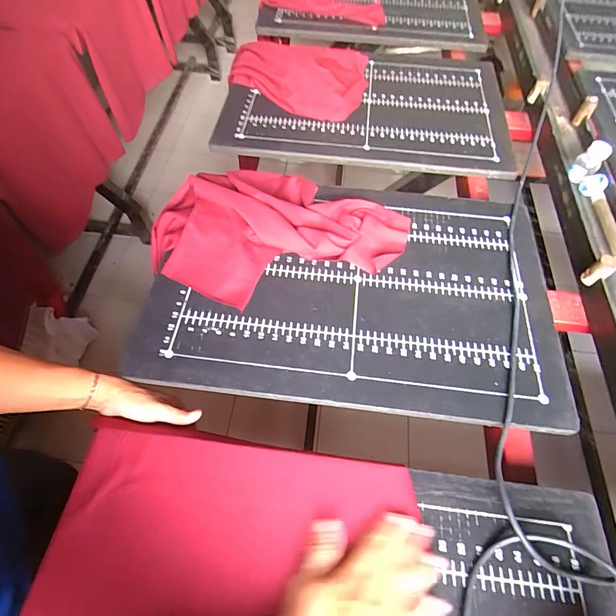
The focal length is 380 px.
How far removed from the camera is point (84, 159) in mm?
1173

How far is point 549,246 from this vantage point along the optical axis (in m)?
1.698

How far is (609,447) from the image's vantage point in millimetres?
1327

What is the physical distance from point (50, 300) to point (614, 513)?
2.109 meters

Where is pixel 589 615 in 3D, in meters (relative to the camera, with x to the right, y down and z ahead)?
(0.285, 0.312, 0.385)

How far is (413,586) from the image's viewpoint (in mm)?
383

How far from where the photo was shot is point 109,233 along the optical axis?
176.2cm

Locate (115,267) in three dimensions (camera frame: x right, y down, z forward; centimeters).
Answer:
(-92.3, -19.5, 182.3)

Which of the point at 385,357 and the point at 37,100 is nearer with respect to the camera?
the point at 385,357

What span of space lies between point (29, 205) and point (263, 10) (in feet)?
3.103

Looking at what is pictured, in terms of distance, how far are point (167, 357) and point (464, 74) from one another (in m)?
0.931

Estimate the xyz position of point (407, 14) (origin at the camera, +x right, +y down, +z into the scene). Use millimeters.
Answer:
(292, -860, 1112)

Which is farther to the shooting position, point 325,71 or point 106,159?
point 106,159

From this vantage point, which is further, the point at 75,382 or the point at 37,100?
the point at 37,100

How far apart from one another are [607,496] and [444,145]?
124.8 cm

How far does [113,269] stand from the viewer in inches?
71.74

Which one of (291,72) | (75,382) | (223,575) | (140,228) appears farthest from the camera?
(140,228)

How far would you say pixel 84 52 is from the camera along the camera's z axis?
108.5 cm

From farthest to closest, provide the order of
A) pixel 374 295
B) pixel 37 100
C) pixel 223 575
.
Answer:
pixel 37 100
pixel 374 295
pixel 223 575

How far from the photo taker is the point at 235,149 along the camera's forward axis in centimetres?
76.9

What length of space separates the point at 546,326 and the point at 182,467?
1.742ft

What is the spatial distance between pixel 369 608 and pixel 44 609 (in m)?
0.325

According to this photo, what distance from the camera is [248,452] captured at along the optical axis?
1.501 ft
